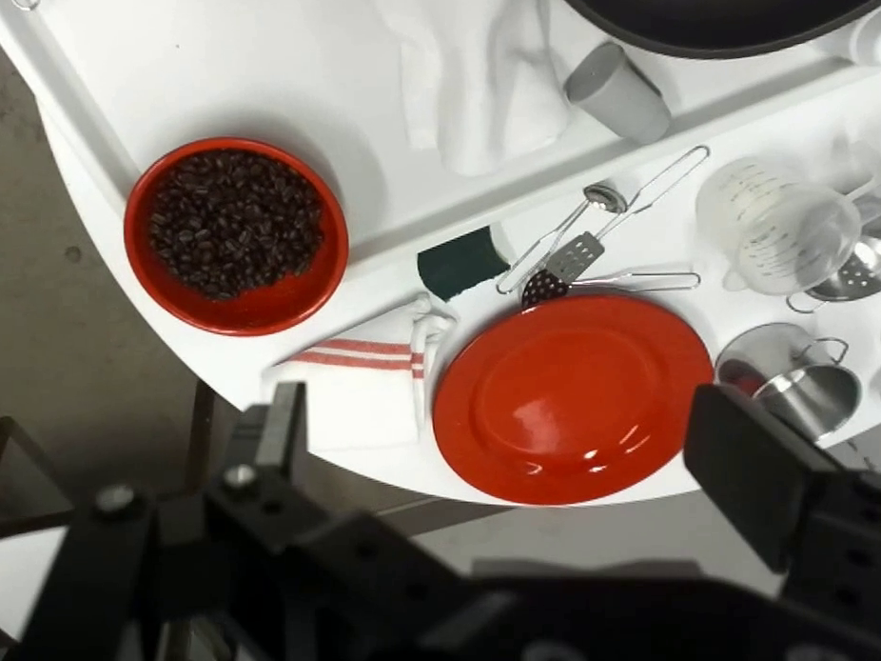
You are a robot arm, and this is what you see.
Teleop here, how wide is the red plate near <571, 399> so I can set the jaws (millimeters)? approx. 252 mm
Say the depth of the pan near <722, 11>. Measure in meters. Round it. approx. 0.46 m
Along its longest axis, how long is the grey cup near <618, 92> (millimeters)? approx. 77 mm
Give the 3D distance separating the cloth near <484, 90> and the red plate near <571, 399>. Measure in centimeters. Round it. approx. 31 cm
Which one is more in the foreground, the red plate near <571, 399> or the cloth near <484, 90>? the cloth
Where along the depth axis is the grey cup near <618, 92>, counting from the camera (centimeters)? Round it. approx. 47 cm
